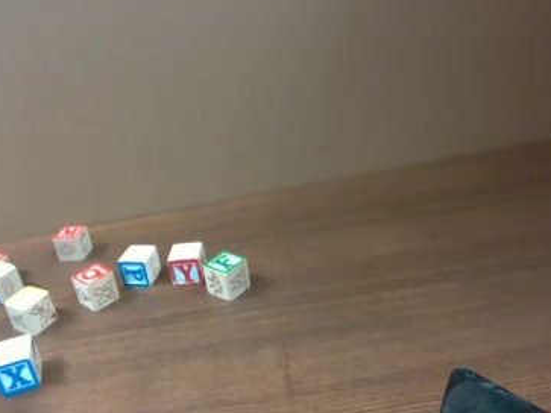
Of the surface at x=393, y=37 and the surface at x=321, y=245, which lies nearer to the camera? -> The surface at x=321, y=245
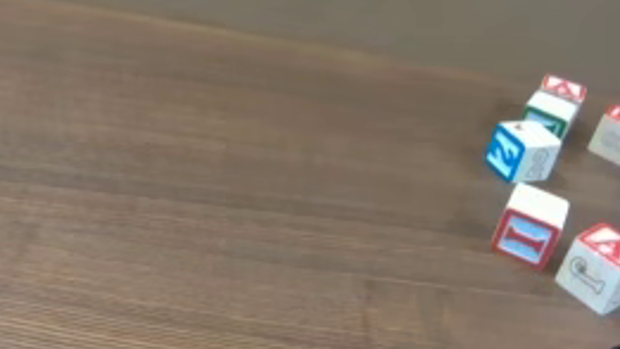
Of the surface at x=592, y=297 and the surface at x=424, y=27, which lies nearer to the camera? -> The surface at x=592, y=297
